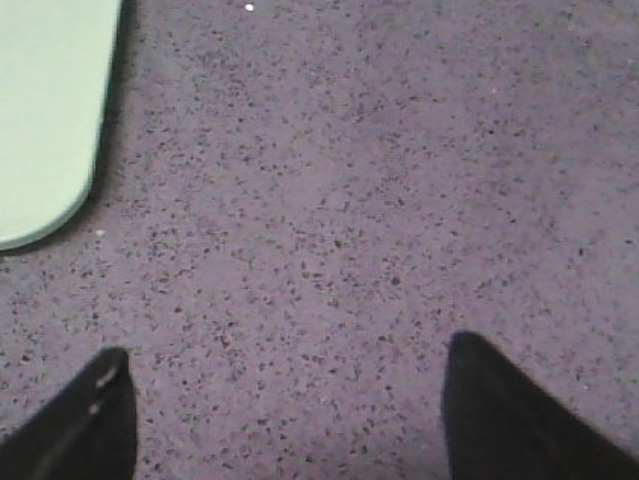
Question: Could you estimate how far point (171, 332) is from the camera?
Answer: 27.4 centimeters.

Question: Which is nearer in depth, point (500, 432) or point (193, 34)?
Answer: Point (500, 432).

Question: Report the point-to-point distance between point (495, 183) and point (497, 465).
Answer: 23.2 centimeters.

